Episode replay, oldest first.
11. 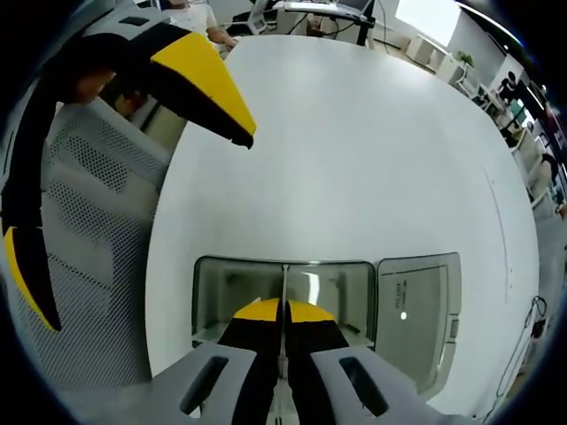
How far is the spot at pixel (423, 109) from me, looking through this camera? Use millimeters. The spot at pixel (423, 109) is at a depth of 253 mm.
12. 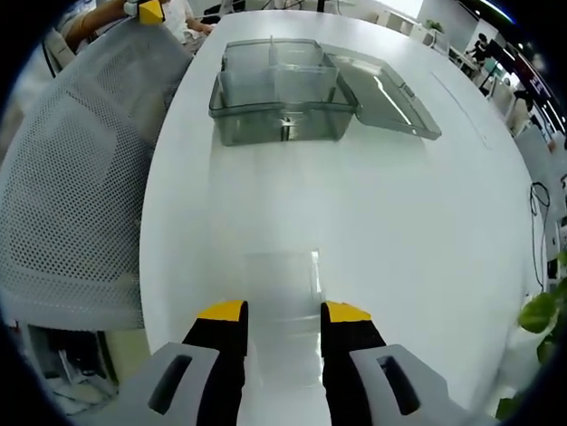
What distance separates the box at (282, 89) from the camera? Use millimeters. The box at (282, 89) lies at roughly 158 mm from the camera.
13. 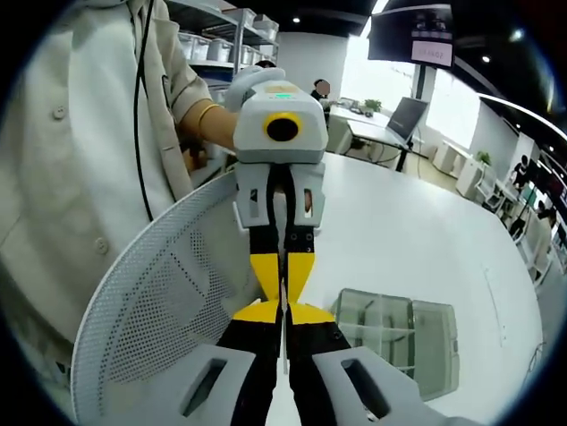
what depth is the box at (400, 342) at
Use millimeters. From the lens, the box at (400, 342) is about 184 mm away.
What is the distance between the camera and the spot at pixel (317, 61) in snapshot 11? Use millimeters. Measured from the camera, the spot at pixel (317, 61) in snapshot 11 is 286 mm away.
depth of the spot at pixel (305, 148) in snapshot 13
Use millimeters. The z-distance from the camera to the spot at pixel (305, 148) in snapshot 13 is 146 mm.
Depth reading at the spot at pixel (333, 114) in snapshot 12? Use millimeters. From the look of it, the spot at pixel (333, 114) in snapshot 12 is 131 mm from the camera.
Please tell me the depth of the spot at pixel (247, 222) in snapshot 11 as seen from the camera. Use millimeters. Along the camera's viewing axis, the spot at pixel (247, 222) in snapshot 11 is 166 mm out.
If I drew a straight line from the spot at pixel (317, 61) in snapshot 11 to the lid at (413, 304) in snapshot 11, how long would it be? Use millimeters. The segment joining the spot at pixel (317, 61) in snapshot 11 and the lid at (413, 304) in snapshot 11 has a length of 433 mm.
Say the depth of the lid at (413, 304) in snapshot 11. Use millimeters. Along the camera's viewing axis, the lid at (413, 304) in snapshot 11 is 116 mm out.
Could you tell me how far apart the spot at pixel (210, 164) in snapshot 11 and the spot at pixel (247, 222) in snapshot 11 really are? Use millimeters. distance from the spot at pixel (210, 164) in snapshot 11 to the spot at pixel (247, 222) in snapshot 11 is roughly 80 mm
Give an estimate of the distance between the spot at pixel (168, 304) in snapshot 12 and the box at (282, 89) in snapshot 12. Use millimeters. In the real scene, the spot at pixel (168, 304) in snapshot 12 and the box at (282, 89) in snapshot 12 are separated by 213 mm, point to point.
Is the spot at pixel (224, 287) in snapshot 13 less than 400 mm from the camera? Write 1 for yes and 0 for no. 1
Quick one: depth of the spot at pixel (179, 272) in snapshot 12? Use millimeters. The estimated depth of the spot at pixel (179, 272) in snapshot 12 from the camera is 125 mm.
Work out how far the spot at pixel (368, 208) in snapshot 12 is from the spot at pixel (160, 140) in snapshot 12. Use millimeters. The 3D distance between the spot at pixel (368, 208) in snapshot 12 and the spot at pixel (160, 140) in snapshot 12 comes to 219 mm.
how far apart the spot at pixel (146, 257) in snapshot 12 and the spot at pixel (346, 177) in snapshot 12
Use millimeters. The real-world distance between the spot at pixel (146, 257) in snapshot 12 and the spot at pixel (346, 177) in snapshot 12 is approximately 183 mm.
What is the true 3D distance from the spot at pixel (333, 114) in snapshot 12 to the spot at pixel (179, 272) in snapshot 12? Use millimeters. As the crow flies, the spot at pixel (333, 114) in snapshot 12 to the spot at pixel (179, 272) in snapshot 12 is 168 mm.
